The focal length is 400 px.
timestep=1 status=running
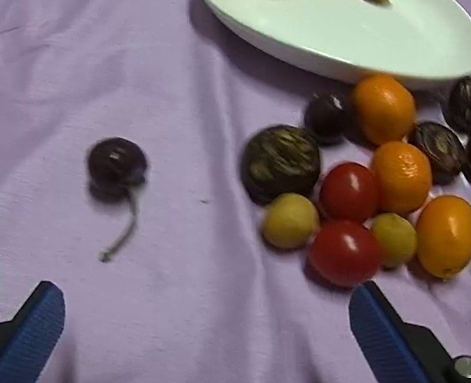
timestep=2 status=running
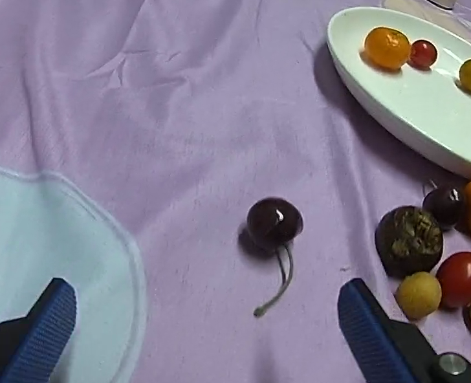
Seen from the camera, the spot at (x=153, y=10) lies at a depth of 0.36 metres.
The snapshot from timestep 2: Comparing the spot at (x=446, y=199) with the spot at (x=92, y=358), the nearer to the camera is the spot at (x=92, y=358).
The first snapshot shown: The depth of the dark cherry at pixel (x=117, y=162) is 0.18 metres.
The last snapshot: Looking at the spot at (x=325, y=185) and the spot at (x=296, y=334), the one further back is the spot at (x=325, y=185).
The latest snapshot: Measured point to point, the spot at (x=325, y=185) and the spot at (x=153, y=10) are 0.25 metres apart.
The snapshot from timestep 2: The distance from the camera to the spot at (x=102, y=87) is 0.27 metres.
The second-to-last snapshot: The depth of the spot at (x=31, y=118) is 0.21 metres.
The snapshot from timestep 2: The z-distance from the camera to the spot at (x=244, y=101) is 0.28 metres.
